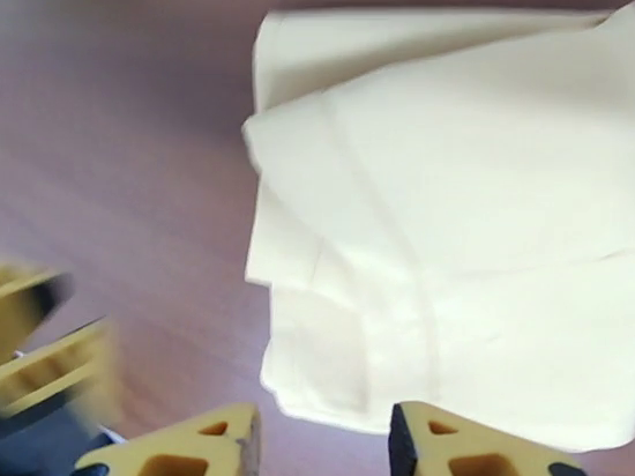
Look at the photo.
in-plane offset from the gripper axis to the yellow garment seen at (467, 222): right by 6cm and down by 4cm
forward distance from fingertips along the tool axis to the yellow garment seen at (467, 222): 13cm
